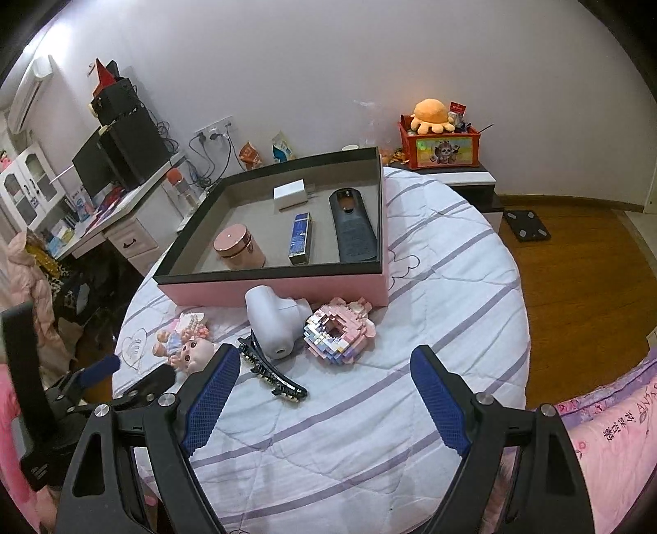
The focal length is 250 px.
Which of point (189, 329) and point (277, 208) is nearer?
point (189, 329)

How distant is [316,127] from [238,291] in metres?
1.077

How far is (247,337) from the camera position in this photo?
0.245 meters

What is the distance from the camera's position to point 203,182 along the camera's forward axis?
1.266 m

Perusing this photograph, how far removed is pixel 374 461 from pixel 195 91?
1.459m

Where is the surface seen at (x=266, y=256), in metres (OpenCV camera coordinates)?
(-0.073, -0.032, 0.318)

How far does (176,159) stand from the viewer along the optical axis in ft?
3.564

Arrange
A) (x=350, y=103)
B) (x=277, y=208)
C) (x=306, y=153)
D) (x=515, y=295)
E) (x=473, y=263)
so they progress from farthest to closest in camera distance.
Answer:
1. (x=306, y=153)
2. (x=350, y=103)
3. (x=277, y=208)
4. (x=473, y=263)
5. (x=515, y=295)

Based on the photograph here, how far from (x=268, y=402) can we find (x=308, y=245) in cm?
18.1

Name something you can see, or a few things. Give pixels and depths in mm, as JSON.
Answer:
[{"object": "pink jar", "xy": [239, 247], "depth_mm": 269}, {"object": "pink brick model", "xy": [339, 333], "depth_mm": 214}, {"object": "pink box", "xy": [288, 288], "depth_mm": 234}, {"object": "dark remote", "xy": [354, 224], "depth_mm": 292}, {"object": "grey gadget", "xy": [273, 325], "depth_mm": 203}, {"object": "red toy crate", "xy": [442, 146], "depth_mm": 839}]

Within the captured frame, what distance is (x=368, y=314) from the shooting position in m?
0.231

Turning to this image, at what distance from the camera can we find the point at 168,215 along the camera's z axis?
3.447 ft

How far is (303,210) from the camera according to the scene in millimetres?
362

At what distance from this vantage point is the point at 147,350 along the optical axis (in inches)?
10.70

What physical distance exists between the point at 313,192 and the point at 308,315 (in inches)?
9.38

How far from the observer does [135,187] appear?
0.931 m

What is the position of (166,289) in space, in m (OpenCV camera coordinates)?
(-0.205, 0.011, 0.285)

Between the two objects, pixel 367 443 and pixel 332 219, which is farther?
pixel 332 219
